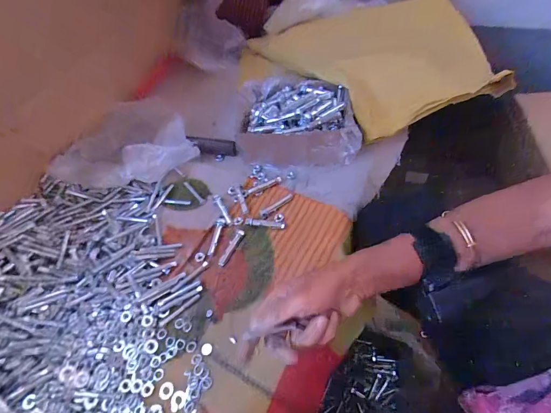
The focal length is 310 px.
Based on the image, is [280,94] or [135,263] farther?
[280,94]

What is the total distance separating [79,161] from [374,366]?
65.2cm

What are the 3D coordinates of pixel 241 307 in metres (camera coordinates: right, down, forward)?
(-0.042, 0.126, 0.391)

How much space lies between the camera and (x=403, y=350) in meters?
0.608

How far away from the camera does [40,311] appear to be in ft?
1.296

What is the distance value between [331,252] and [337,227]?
36 mm

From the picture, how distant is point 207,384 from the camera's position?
0.343m

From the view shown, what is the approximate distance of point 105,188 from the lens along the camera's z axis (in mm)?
496

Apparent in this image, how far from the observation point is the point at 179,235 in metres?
0.462

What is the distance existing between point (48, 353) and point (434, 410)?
59.7 centimetres

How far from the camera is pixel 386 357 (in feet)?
1.990

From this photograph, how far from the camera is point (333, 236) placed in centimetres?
43.0

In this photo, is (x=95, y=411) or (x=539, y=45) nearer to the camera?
(x=95, y=411)

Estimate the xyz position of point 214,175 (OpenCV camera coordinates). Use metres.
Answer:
(-0.103, -0.052, 0.523)

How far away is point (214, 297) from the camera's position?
1.309 feet

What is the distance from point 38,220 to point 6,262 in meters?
0.076

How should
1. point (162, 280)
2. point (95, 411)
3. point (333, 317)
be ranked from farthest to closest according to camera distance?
point (162, 280) > point (95, 411) > point (333, 317)

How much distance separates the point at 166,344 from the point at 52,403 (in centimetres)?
12.7

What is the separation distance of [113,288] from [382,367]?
0.503 metres

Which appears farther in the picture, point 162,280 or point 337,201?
point 337,201

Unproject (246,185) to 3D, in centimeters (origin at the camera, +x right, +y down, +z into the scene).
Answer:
(-4.6, -3.3, 49.0)

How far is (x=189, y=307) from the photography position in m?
0.396

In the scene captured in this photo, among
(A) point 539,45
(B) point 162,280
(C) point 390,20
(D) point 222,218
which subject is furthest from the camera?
(A) point 539,45
